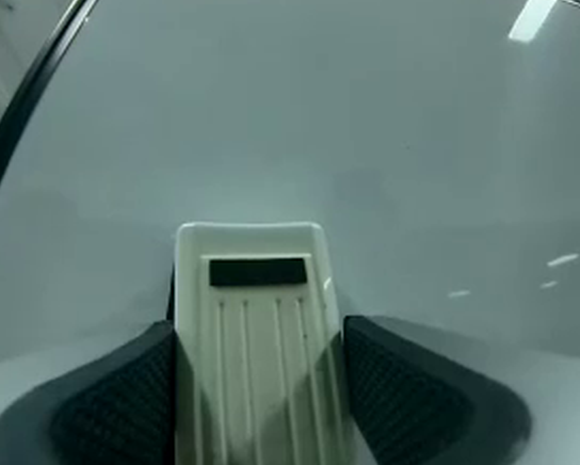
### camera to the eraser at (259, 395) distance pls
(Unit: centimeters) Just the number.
9.5

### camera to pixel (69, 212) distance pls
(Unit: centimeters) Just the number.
13.9

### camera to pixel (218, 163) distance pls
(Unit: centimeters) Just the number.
15.8

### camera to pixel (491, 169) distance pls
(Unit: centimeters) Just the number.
17.7

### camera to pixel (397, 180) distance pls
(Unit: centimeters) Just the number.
16.6

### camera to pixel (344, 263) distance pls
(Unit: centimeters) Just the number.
14.8

